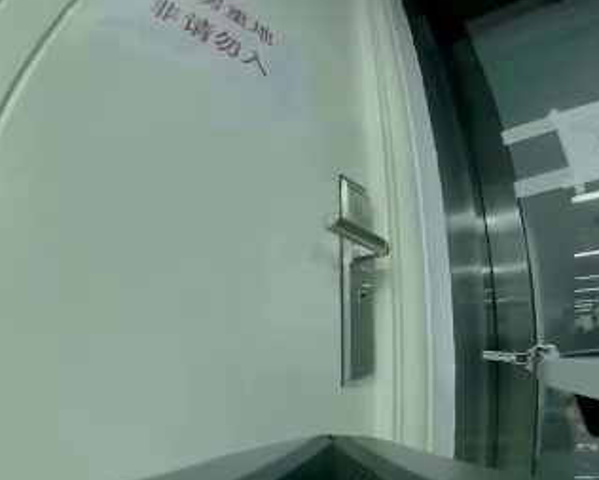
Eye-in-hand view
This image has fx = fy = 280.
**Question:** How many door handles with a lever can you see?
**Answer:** Just one.

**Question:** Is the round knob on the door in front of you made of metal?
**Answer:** It's a lever handle, not a round knob.

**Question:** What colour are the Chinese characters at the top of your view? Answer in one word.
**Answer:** Red

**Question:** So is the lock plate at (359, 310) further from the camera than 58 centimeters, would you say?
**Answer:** no

